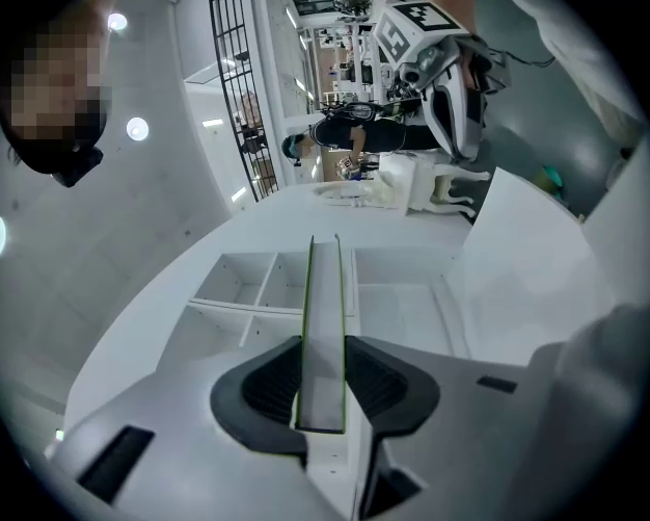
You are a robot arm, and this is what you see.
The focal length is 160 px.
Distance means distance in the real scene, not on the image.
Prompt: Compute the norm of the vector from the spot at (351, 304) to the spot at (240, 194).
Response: Approximately 6.06 m

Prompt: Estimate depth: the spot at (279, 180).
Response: Approximately 4.00 m

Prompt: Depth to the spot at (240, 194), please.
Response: Approximately 5.01 m

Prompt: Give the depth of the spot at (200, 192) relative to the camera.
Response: Approximately 3.87 m

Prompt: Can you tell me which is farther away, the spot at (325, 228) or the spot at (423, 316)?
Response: The spot at (325, 228)

